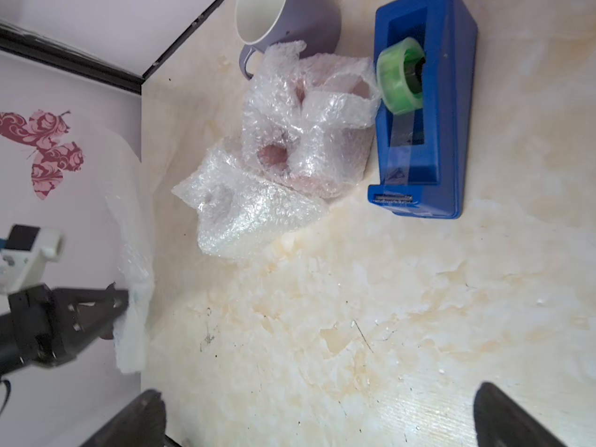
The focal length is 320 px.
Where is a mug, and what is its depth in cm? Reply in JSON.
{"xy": [288, 8], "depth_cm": 29.2}
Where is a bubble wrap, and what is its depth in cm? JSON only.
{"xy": [247, 208], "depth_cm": 31.8}
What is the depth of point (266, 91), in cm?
28.8
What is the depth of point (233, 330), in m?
0.472
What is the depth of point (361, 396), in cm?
32.3
